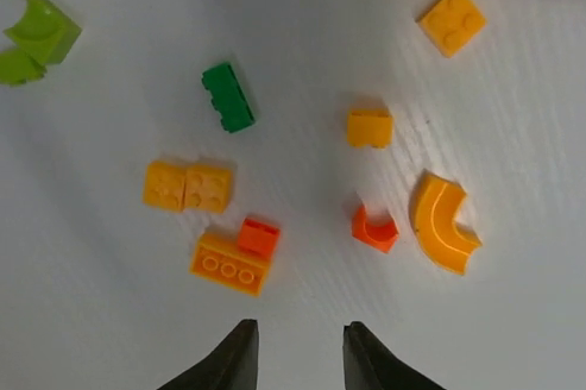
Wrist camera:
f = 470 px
**Question:** With x increasing rightward, is the step dx from the image centre to the orange lego at (x=454, y=20) positive?
**Answer:** Yes

**Question:** Suppose the orange curved brick at (x=448, y=243) gets bumped rightward in the photo. Does that move it toward the centre?
**Answer:** No

